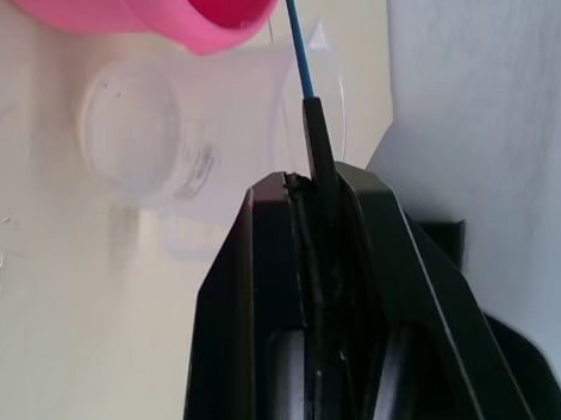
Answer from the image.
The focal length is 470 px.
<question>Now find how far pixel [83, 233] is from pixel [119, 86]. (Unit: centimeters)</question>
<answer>8.3 centimetres</answer>
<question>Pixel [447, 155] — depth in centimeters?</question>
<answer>85.0 centimetres</answer>
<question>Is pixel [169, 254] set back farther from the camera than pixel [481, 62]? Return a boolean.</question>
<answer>false</answer>
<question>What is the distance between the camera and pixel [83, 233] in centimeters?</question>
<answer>25.1 centimetres</answer>
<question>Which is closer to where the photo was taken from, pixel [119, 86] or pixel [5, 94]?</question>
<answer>pixel [5, 94]</answer>
